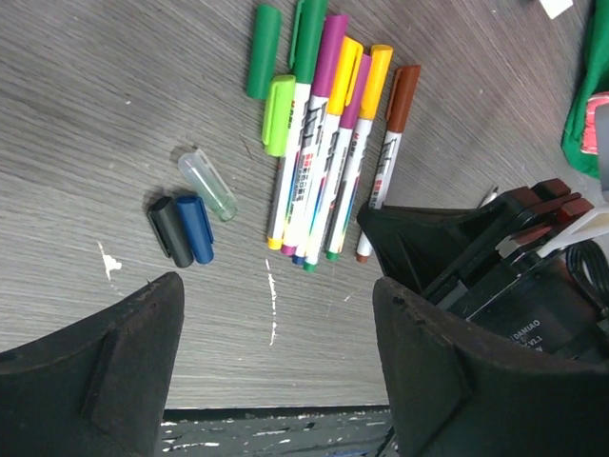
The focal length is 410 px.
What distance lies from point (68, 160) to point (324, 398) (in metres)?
0.314

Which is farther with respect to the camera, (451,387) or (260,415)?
(260,415)

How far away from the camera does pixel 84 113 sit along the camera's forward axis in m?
0.170

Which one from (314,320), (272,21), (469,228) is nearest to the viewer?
(272,21)

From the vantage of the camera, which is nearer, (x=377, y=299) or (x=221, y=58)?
(x=377, y=299)

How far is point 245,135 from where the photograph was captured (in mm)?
219

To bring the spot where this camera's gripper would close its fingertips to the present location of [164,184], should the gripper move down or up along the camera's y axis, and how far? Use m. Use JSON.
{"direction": "up", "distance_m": 0.041}

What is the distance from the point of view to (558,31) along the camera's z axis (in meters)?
0.334

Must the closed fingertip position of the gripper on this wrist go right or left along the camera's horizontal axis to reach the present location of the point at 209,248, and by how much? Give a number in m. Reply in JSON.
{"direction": "left", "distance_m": 0.042}

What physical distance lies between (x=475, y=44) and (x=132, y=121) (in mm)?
234

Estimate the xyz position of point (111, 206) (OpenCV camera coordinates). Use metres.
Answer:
(-0.094, -0.011, 0.195)

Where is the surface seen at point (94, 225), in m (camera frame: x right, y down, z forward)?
(-0.102, -0.002, 0.194)

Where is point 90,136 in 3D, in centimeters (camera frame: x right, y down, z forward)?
(-9.4, -4.0, 17.6)

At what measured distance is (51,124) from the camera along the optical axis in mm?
165

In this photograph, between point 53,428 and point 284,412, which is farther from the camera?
point 284,412

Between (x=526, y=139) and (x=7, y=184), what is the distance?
15.54 inches

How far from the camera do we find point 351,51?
0.220 m

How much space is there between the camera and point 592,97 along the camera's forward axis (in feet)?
1.257

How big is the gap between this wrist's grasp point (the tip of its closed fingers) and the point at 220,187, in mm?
85

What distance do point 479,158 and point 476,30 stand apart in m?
0.107

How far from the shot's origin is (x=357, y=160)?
0.260m

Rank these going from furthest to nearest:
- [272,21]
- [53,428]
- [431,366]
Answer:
[272,21] > [431,366] > [53,428]

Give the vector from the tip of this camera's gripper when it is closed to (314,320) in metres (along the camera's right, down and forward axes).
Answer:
(0.018, 0.054, 0.178)

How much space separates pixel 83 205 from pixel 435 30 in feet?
0.752

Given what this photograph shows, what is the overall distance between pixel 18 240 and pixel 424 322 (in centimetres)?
17.7

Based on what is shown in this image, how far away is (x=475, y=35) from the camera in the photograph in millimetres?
283

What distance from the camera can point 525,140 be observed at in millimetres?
380
